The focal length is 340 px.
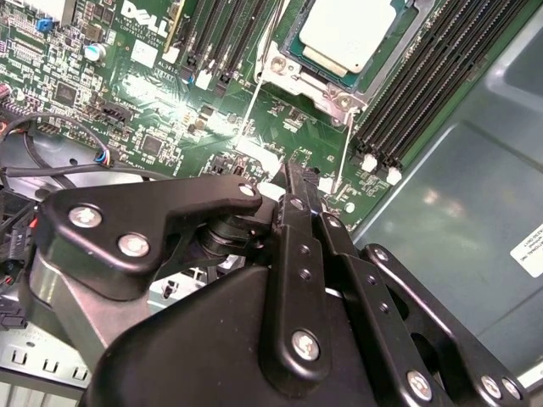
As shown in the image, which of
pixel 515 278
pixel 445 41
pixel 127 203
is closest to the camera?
pixel 127 203

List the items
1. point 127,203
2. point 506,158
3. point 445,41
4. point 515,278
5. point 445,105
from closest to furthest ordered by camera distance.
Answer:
point 127,203
point 515,278
point 506,158
point 445,41
point 445,105

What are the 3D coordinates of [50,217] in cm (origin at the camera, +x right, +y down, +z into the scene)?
(-4.3, 0.3, 6.6)

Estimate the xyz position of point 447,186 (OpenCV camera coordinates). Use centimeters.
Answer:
(10.5, -0.9, 19.7)

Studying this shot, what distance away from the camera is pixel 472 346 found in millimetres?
93

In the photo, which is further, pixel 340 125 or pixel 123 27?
pixel 340 125

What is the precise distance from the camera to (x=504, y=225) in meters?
0.153

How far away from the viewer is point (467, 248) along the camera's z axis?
16.7 centimetres

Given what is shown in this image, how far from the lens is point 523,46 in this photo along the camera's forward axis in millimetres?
192

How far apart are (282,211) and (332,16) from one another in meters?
0.125

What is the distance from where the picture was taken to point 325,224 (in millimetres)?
127

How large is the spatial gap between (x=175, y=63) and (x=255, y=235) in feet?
0.411

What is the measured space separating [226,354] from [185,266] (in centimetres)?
4.8

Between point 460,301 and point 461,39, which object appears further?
point 461,39

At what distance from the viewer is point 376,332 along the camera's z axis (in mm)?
76

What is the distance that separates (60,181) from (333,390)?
22.0 centimetres

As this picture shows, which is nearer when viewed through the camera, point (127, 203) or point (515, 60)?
point (127, 203)

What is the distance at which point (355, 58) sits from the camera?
0.190m

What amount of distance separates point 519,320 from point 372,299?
0.282 feet

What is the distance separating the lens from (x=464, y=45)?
0.633 ft

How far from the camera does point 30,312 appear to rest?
0.251 ft

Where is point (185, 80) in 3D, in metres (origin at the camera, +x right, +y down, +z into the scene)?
(-0.052, -0.073, 0.203)

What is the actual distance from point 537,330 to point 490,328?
1.8 cm
